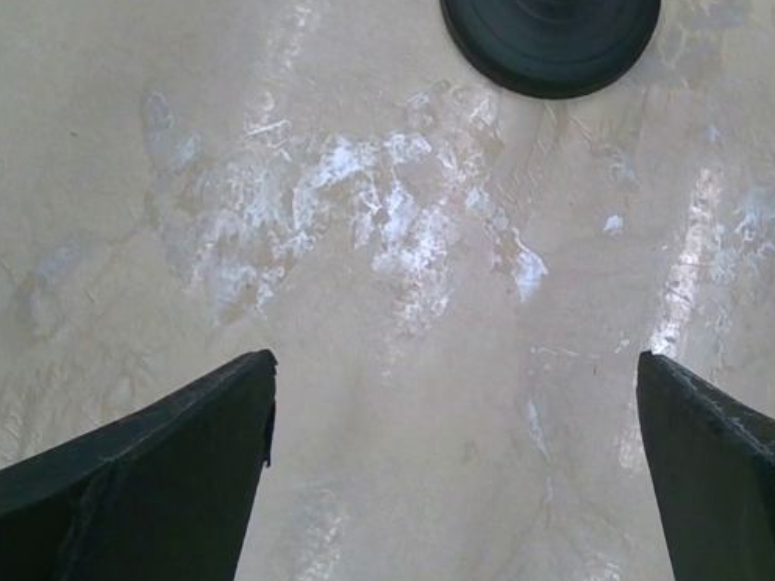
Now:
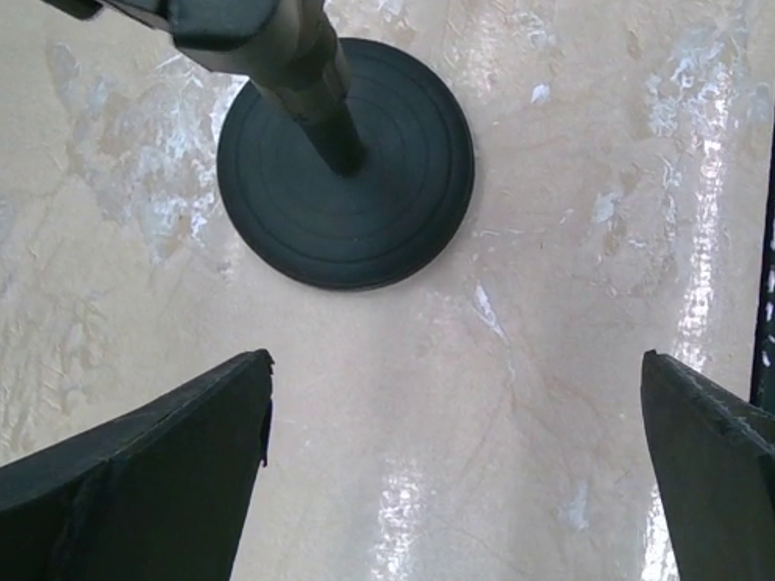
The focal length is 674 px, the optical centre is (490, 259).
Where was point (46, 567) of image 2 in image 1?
on the gripper
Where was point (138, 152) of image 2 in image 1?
[215, 214]
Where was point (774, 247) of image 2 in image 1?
out of view
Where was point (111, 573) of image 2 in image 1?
on the gripper
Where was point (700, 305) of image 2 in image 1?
hidden
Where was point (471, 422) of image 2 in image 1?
[503, 535]
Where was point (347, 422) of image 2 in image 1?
[382, 518]
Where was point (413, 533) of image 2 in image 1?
out of view
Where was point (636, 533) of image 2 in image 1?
out of view
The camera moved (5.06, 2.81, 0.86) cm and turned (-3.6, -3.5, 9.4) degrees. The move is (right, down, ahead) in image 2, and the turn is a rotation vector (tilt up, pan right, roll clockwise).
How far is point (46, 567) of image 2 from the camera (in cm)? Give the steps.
Match in image 1: it moves with the camera, so can't triangulate
Estimated depth ≈ 7.2 cm
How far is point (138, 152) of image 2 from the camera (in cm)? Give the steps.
Match in image 1: (215, 214)
Lens distortion: small
Without the rotation = (215, 214) rotated by (3.6, 3.5, -9.4) degrees = (254, 214)
Shift in x = 254 − 138 = 116 px
Pixels from centre = 254 − 490 = -236 px
Depth = (focal length × move right − pixels from centre × move ahead) ÷ shift = (674 × 5.06 − (-236) × 0.86) ÷ 116 = (3410.44 − (-202.96)) ÷ 116 = 3613.4 ÷ 116 = 31.2 cm
